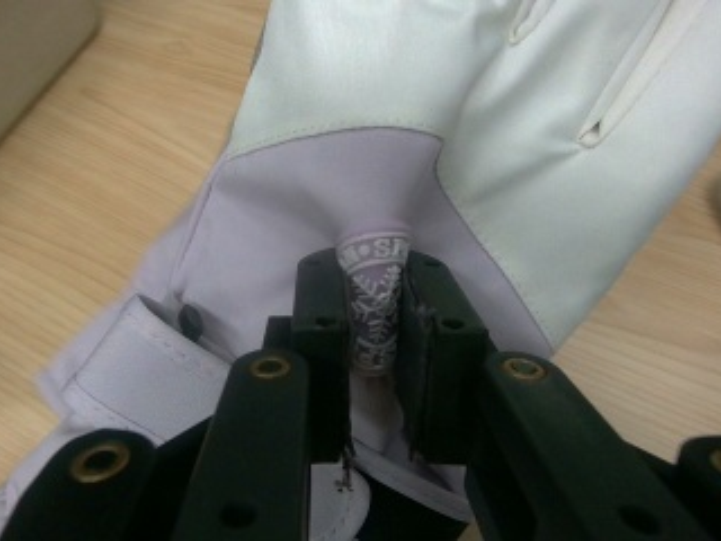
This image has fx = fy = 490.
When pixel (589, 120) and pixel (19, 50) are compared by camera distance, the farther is pixel (19, 50).
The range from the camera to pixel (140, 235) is 0.265 m.
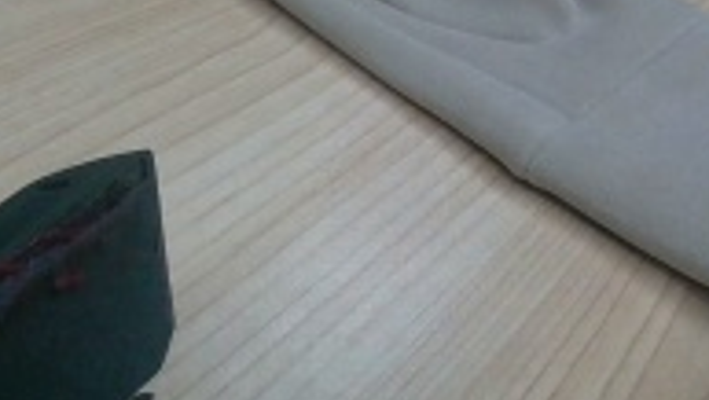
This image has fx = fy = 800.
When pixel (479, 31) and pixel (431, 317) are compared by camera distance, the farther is pixel (479, 31).
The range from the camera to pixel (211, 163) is 0.174 m.
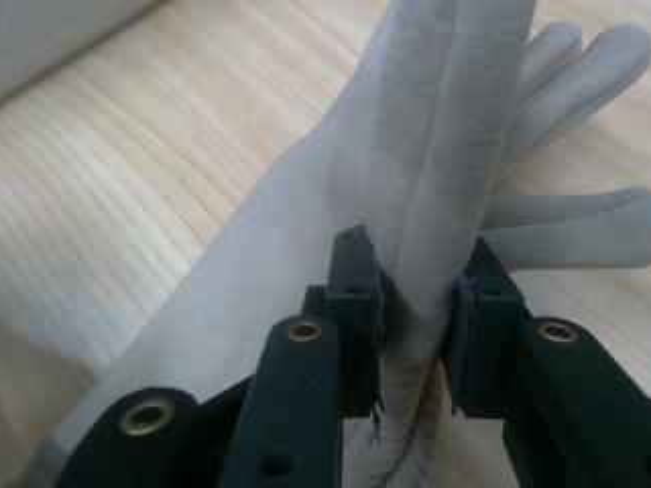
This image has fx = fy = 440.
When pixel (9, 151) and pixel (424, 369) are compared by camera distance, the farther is pixel (9, 151).
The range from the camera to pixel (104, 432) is 0.057 m.
